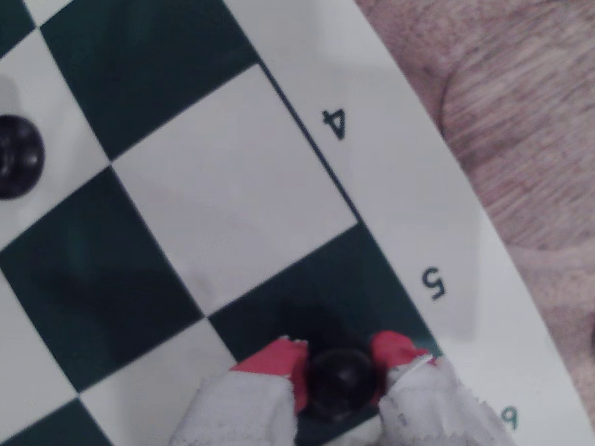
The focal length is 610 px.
How far is point [559, 79] from me, looking through this camera? Use a full sentence.
Measured from the camera, point [559, 79] is 0.113 m away.
What's the distance from my viewpoint to point [110, 317]? Use a full sentence.
Point [110, 317] lies at roughly 0.120 m from the camera.
What's the range from the camera to point [501, 56]? Use a full sentence.
Measured from the camera, point [501, 56] is 0.113 m away.
camera to point [187, 258] distance pls
Use a full sentence.
The camera sees point [187, 258] at a depth of 0.118 m.
Guess how far point [137, 258] is from the lens. Use a full sentence.
Looking through the camera, point [137, 258] is about 0.119 m away.
How far does the camera sit from point [515, 405]? Use a full sentence.
Point [515, 405] lies at roughly 0.119 m from the camera.
